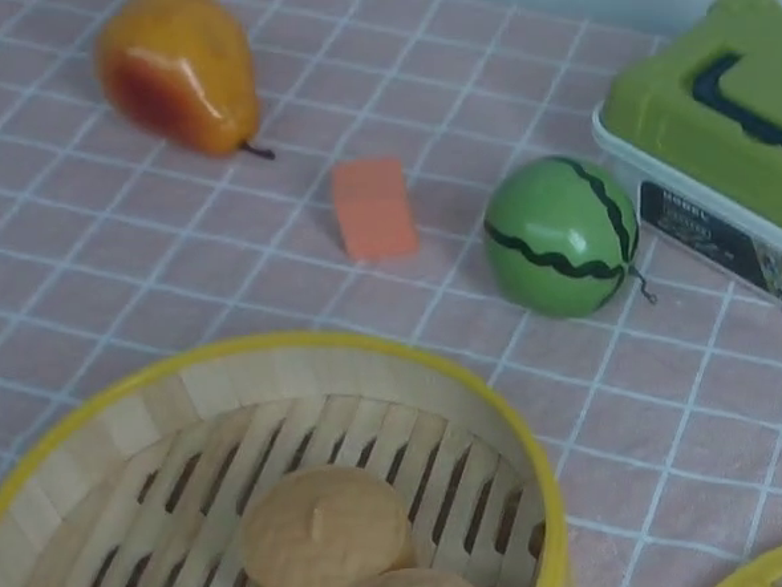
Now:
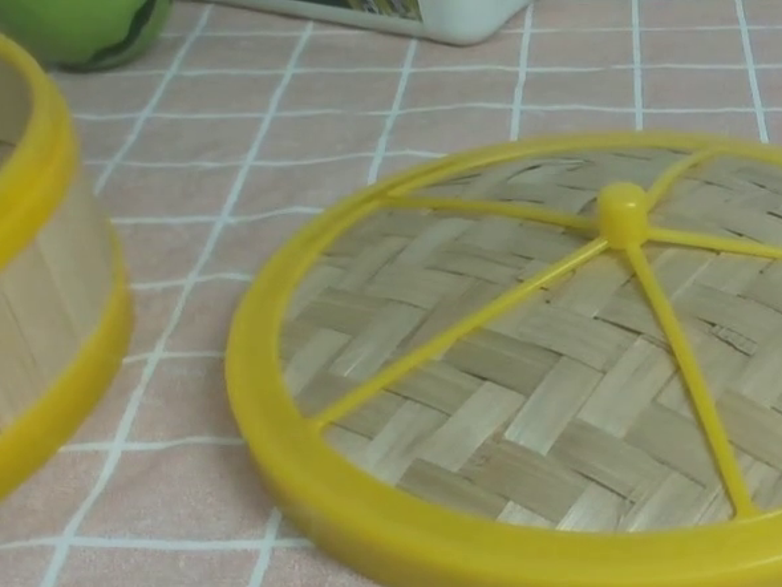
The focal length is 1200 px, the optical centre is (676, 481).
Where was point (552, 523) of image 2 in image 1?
out of view
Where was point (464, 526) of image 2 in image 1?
out of view
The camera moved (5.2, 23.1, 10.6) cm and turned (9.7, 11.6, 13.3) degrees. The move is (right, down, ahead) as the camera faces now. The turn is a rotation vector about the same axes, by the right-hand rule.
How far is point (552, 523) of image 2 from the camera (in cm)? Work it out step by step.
Same point in image 1: out of view, so can't triangulate
Estimated depth ≈ 28.9 cm
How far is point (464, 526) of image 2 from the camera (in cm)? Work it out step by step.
Same point in image 1: out of view, so can't triangulate
Estimated depth ≈ 28.8 cm
